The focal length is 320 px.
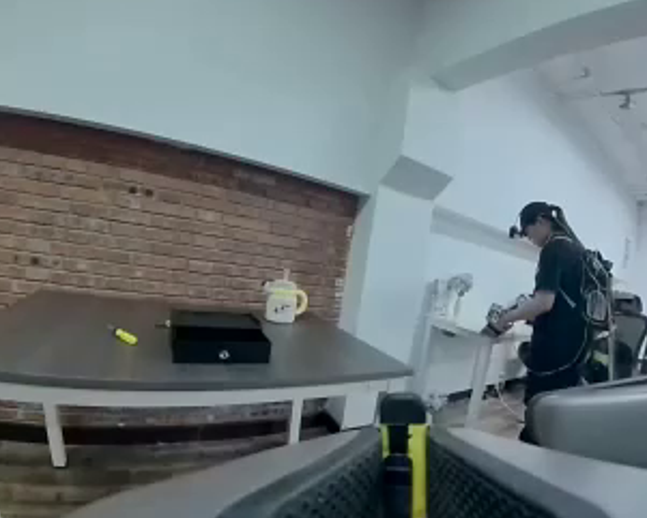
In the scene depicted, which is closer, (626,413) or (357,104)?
(626,413)

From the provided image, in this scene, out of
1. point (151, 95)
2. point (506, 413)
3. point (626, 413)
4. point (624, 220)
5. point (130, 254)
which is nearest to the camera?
point (626, 413)

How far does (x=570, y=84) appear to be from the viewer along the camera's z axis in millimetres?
2325

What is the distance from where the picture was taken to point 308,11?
4.794 feet

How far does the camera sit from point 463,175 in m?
2.02

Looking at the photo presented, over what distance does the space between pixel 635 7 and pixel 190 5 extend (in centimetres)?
179.7

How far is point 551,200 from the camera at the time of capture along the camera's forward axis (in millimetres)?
2561

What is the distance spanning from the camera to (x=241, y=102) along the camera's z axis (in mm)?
1392

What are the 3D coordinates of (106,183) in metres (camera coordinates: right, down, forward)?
(-0.934, -0.319, 1.307)

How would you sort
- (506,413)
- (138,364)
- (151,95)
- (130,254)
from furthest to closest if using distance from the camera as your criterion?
(506,413)
(130,254)
(151,95)
(138,364)

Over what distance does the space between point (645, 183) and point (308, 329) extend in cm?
553.5

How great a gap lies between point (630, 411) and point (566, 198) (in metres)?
3.58

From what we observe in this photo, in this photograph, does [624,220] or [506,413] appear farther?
[624,220]

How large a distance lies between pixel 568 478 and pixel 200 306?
1595 mm

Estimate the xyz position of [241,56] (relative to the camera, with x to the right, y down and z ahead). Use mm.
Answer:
(-396, -902, 1362)

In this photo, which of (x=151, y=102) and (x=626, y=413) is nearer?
(x=626, y=413)

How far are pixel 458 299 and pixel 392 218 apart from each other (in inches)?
34.73

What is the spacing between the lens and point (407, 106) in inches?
60.01

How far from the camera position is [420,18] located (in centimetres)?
172.3

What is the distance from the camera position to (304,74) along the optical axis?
1494 millimetres

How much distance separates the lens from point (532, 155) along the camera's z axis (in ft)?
7.80

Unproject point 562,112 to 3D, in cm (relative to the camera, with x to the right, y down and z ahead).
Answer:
(235.8, -156.2, 259.5)

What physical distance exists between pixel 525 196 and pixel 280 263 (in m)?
2.09
